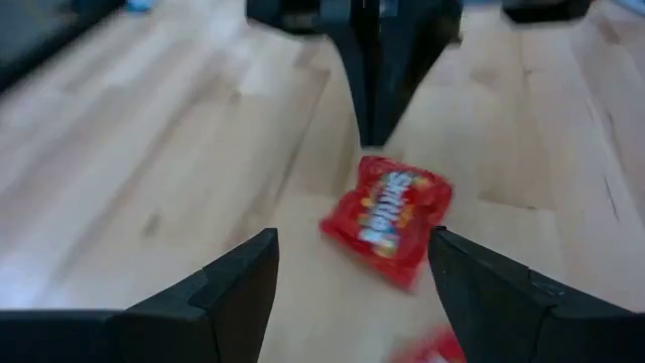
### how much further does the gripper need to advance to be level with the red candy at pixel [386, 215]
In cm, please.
6.6 cm forward.

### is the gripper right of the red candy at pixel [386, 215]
no

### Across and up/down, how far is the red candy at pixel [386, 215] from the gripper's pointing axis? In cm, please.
2.3 cm right, 2.1 cm down.

